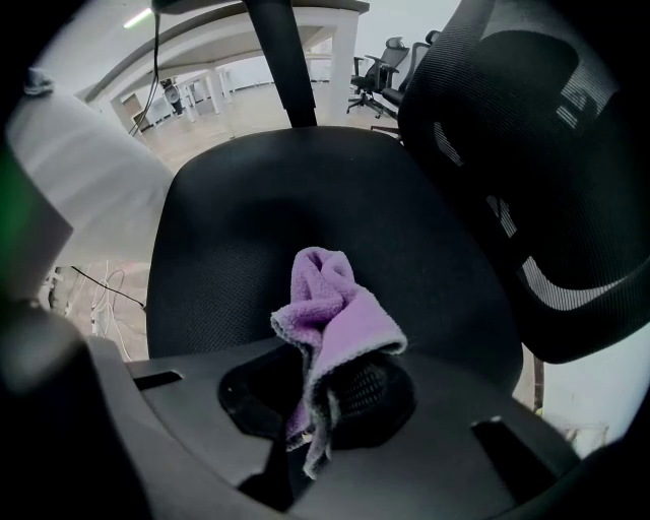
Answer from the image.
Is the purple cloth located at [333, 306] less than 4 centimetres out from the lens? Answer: No
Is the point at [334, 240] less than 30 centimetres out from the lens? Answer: Yes
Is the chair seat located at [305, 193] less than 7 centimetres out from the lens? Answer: No
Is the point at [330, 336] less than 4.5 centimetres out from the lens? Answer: No
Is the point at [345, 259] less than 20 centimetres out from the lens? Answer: Yes
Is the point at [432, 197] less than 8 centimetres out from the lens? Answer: No
